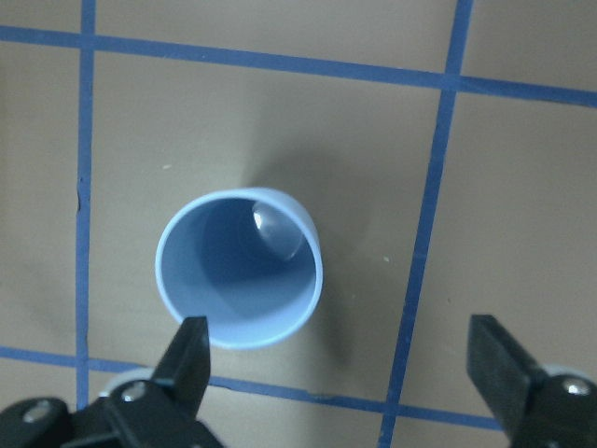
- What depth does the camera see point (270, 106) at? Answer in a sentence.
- The estimated depth of point (270, 106) from the camera is 0.290 metres.
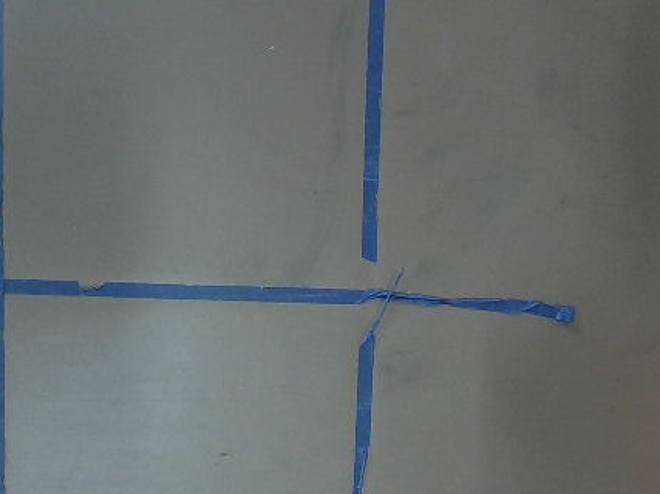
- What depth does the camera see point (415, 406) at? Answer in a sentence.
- The estimated depth of point (415, 406) from the camera is 0.473 metres.
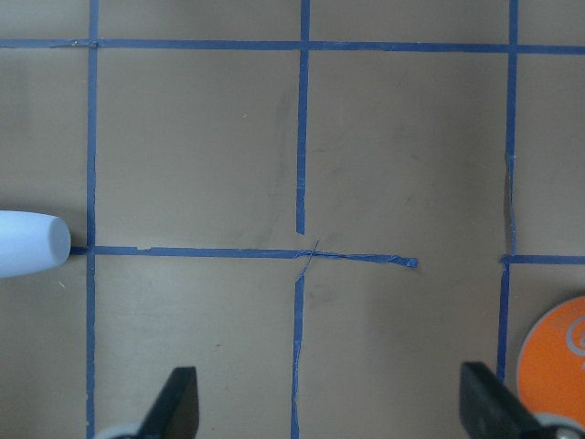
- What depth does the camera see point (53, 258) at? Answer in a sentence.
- The estimated depth of point (53, 258) from the camera is 0.450 metres.
